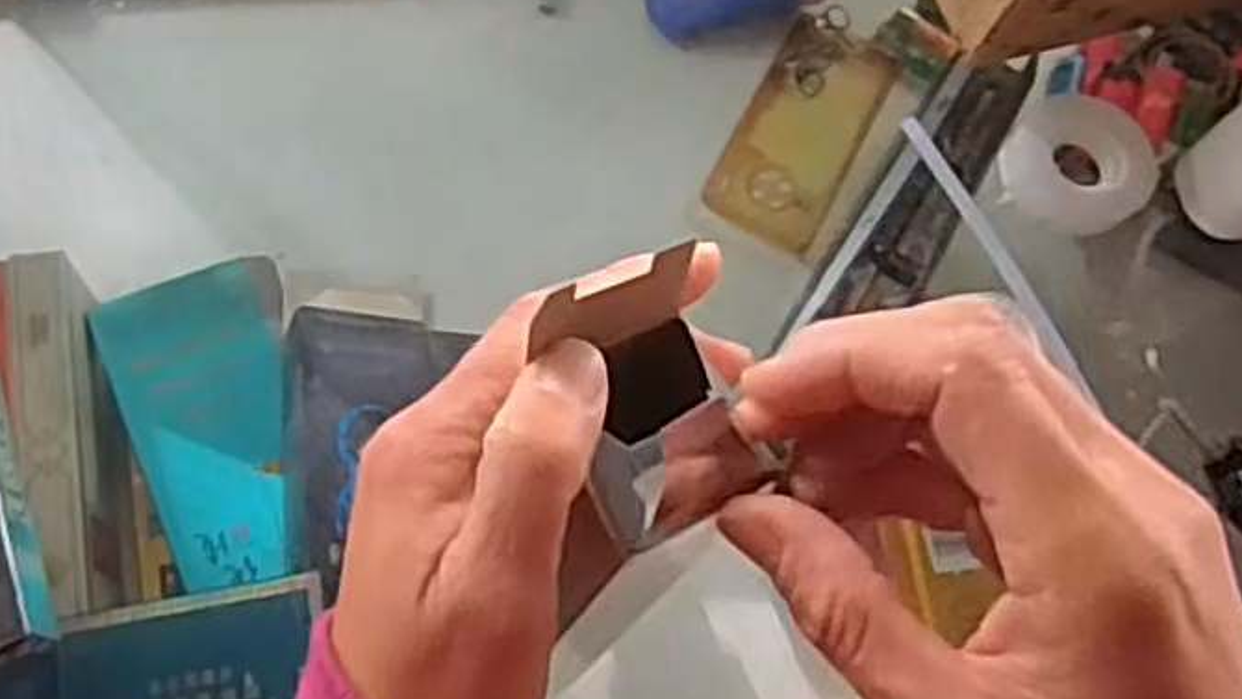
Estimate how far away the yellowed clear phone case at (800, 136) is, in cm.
80.2
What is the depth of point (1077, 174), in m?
0.518
